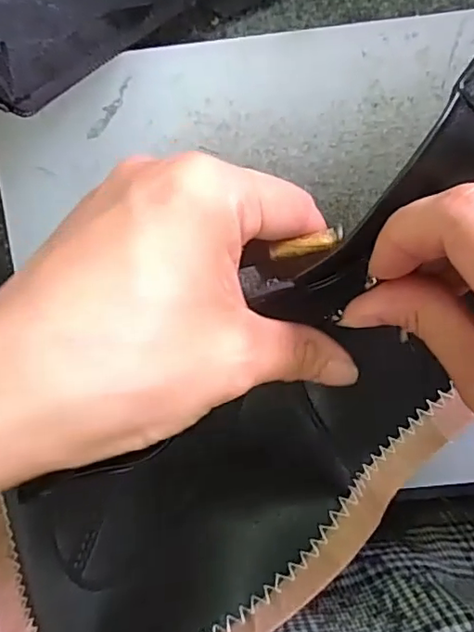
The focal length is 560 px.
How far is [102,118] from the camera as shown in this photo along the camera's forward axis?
23.4cm

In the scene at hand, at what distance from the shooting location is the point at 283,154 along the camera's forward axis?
0.737 feet

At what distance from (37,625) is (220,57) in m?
0.258

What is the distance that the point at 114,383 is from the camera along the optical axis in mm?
133

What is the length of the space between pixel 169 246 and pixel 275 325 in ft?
0.156

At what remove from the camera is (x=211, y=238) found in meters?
0.143

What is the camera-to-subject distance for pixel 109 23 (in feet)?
0.727

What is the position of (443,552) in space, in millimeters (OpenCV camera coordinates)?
(106, 118, 274)

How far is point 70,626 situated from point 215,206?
20.9 cm

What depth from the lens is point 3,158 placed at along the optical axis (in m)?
0.243

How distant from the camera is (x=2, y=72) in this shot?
186mm

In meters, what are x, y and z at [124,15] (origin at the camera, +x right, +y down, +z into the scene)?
(-0.042, -0.120, 0.223)

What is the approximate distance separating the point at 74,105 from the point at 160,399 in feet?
0.490

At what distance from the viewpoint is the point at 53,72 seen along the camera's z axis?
0.696 feet

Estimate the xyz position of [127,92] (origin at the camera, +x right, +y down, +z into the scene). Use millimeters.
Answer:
(-42, -92, 231)

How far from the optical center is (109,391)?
13.2 centimetres
